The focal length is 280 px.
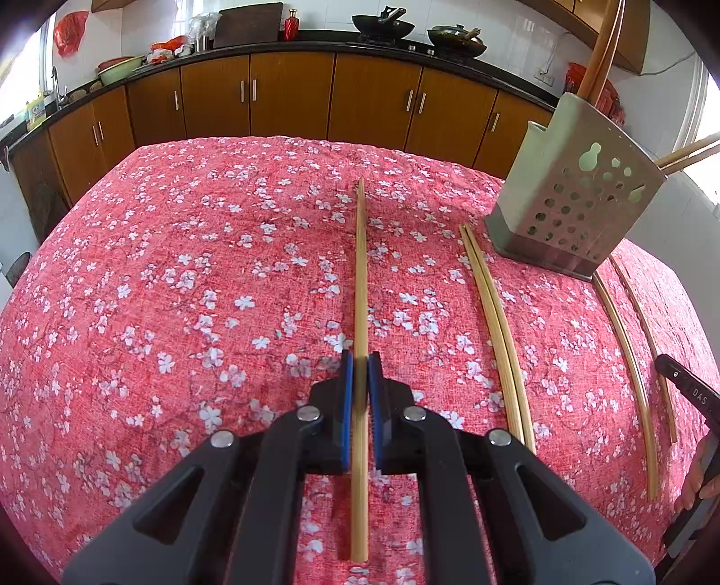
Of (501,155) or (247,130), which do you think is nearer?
(247,130)

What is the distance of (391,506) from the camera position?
8.8 cm

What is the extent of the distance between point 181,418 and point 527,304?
219 millimetres

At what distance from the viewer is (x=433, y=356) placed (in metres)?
0.137

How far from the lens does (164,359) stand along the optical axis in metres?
0.111

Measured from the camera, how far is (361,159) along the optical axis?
0.863ft

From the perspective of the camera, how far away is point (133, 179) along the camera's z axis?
21.1 cm

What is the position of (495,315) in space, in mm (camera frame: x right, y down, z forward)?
(83, 13, 153)

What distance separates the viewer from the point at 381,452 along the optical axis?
68 millimetres

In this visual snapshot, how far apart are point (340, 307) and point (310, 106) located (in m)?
1.221

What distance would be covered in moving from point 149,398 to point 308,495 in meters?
0.086

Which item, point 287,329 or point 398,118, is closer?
point 287,329

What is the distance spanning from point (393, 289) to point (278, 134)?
4.175ft

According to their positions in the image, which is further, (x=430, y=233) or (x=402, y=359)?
(x=430, y=233)

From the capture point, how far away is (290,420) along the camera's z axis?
74mm

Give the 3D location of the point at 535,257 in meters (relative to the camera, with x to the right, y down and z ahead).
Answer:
(0.150, -0.031, 0.199)

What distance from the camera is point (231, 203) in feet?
0.639
